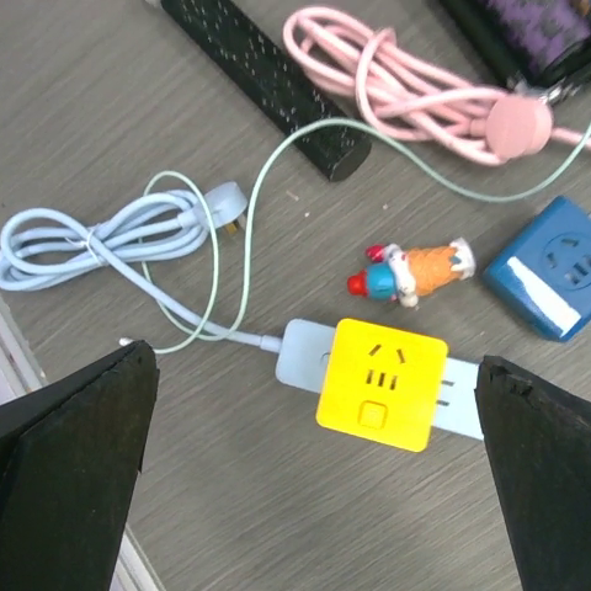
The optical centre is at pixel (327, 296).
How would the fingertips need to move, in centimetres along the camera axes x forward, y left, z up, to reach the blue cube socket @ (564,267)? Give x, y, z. [13.7, -13.1, 3.4]
